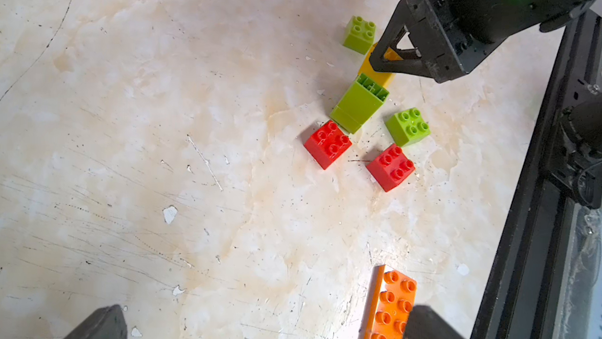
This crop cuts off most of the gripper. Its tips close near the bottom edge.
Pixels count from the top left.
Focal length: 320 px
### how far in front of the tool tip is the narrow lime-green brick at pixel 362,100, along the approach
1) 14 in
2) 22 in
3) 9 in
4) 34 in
3)

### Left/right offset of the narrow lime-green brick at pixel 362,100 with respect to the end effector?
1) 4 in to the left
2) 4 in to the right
2)

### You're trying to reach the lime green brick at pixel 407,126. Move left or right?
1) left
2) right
2)

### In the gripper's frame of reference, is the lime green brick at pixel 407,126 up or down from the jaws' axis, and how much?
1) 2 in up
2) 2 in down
2)

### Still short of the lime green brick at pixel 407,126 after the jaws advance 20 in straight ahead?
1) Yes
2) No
2)

